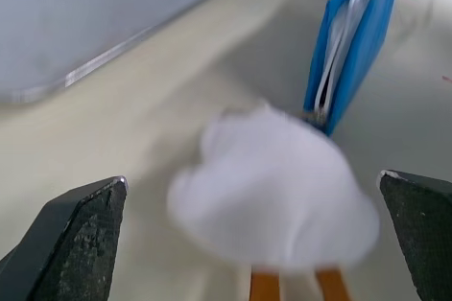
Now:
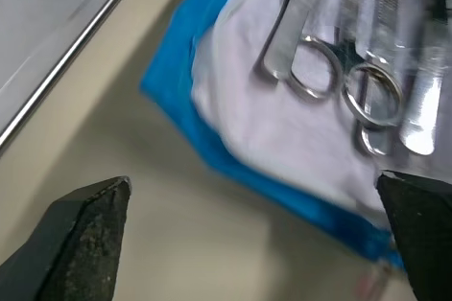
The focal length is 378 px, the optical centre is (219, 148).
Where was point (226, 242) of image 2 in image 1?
[236, 99]
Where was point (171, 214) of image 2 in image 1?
[214, 82]
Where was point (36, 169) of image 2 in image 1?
[155, 48]
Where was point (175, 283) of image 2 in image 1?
[210, 103]
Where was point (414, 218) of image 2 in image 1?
on the gripper
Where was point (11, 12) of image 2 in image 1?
out of view
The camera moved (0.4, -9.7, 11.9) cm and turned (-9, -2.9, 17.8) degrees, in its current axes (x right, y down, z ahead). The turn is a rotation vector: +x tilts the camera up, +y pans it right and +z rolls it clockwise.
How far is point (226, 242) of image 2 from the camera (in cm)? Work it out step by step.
Same point in image 1: (236, 99)
Lens distortion: small
Corrected for the turn = (236, 99) rotated by (9, 2.9, -17.8) degrees = (230, 32)
Parallax in y = 32 - 242 = -210 px
Pixels from centre = 32 - 148 = -116 px
Depth = (focal length * move down - pixels from centre * move ahead) / parallax = (378 * (-9.7) - (-116) * 11.9) / (-210) = (-3666.6 - (-1380.4)) / (-210) = -2286.2 / (-210) = 10.9 cm
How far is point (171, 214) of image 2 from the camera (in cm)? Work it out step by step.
Same point in image 1: (214, 82)
Lens distortion: small
Corrected for the turn = (214, 82) rotated by (9, 2.9, -17.8) degrees = (203, 22)
Parallax in y = 22 - 214 = -192 px
Pixels from centre = 22 - 148 = -126 px
Depth = (focal length * move down - pixels from centre * move ahead) / parallax = (378 * (-9.7) - (-126) * 11.9) / (-192) = (-3666.6 - (-1499.4)) / (-192) = -2167.2 / (-192) = 11.3 cm
